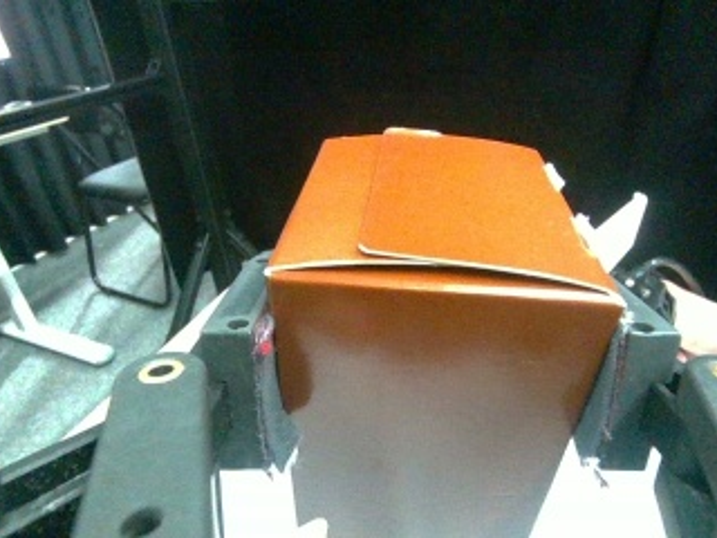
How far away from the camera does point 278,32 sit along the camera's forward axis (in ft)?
4.213

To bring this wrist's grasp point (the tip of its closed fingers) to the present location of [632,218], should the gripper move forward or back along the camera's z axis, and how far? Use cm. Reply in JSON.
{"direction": "forward", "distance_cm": 29.2}

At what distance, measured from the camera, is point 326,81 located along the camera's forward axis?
1.294 metres

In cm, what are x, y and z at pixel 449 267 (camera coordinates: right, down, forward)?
(1.5, 0.0, 7.7)

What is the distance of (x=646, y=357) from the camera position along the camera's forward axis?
0.074m

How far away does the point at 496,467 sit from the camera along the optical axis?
0.094m

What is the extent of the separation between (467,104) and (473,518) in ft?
3.902

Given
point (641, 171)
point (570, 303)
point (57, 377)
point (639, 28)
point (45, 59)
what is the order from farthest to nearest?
point (45, 59) → point (57, 377) → point (641, 171) → point (639, 28) → point (570, 303)

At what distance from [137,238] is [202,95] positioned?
1.129 m

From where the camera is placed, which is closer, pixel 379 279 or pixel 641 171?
pixel 379 279

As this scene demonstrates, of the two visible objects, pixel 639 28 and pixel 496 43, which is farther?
pixel 496 43

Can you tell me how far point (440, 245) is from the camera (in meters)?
0.081

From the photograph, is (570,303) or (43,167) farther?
(43,167)

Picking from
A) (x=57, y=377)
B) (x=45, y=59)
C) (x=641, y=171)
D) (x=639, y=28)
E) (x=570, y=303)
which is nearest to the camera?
(x=570, y=303)

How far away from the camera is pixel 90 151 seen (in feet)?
7.802

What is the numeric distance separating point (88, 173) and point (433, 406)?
2581mm

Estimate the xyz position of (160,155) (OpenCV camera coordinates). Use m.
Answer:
(-0.581, -0.332, 1.441)

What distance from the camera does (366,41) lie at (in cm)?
120.4

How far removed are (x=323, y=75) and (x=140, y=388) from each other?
52.49 inches

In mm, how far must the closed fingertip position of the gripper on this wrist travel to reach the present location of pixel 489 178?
34

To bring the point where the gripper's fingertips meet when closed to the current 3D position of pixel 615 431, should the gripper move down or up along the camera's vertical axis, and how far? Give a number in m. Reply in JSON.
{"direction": "down", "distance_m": 0.019}

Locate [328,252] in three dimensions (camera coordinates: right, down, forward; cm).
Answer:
(-0.5, -0.3, 8.0)

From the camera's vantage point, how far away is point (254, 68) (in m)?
1.359

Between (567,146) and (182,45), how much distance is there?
3.425 ft

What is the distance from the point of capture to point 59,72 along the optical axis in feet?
7.019

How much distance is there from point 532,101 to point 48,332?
1639 mm

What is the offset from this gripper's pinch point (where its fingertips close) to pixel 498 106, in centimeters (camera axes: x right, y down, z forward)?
(32.2, -39.6, 103.7)
